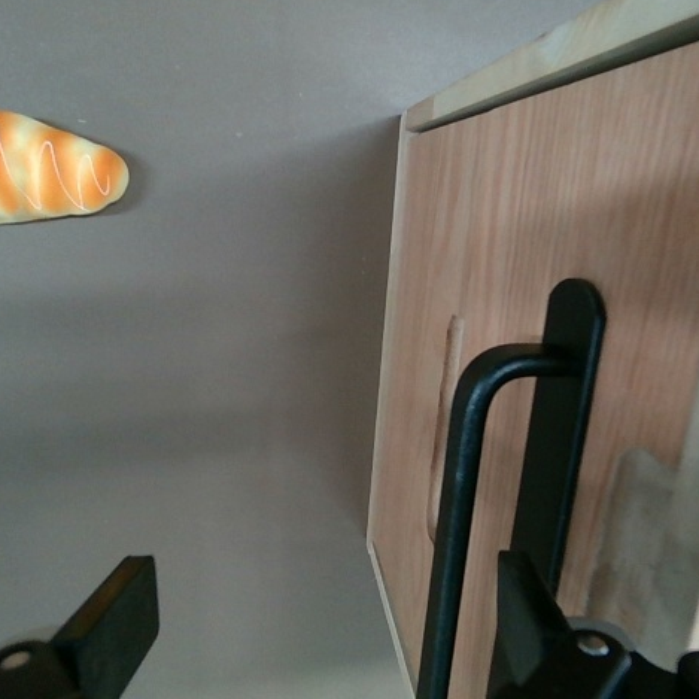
Q1. In this wrist-cam shot, is the roll on the left or the right side of the fingers?
(A) right
(B) left
A1. (B) left

Q2. How far does the arm still need to advance before the fingertips are even with the roll?
(A) 403 millimeters
(B) 190 millimeters
(C) 854 millimeters
A2. (B) 190 millimeters

Q3. In the wrist-mounted camera's frame, is an up or a down shift needed to point at the roll?
(A) up
(B) down
A3. (A) up

